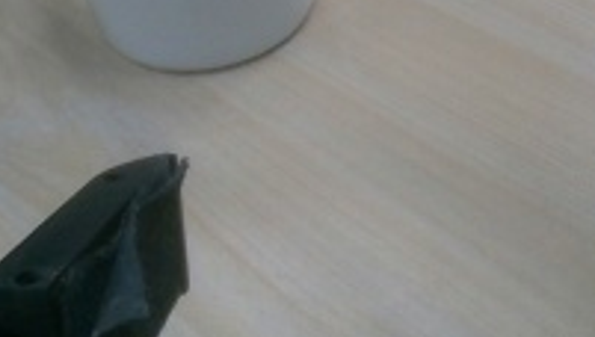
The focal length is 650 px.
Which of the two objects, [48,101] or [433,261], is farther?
[48,101]

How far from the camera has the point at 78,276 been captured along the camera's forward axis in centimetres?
7.0

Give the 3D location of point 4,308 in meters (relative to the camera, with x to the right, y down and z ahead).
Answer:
(-0.029, 0.014, 0.068)

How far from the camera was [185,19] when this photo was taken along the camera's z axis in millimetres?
200

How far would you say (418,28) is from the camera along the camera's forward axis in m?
0.222

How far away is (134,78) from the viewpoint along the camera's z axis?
0.221 metres

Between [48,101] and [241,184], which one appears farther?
[48,101]

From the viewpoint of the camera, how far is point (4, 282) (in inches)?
2.68

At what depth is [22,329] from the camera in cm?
6.8

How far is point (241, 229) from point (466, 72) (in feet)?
0.293

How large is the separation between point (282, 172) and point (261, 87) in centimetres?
3.7

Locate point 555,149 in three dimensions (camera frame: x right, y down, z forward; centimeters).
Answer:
(7.5, -0.6, 18.1)

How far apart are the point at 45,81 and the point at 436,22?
0.444ft

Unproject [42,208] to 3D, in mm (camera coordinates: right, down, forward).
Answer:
(-71, 11, 189)

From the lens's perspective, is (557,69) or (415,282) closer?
(415,282)

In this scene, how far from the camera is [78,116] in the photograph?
212 mm

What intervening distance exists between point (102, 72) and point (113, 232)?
0.158 m

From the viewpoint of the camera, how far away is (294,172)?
7.36 inches

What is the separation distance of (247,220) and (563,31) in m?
0.127

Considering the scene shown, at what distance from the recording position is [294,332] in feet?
0.509

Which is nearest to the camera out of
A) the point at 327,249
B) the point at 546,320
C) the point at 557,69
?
the point at 546,320

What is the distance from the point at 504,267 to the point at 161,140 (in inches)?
4.24

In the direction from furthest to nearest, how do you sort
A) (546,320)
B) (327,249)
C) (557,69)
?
(557,69) → (327,249) → (546,320)
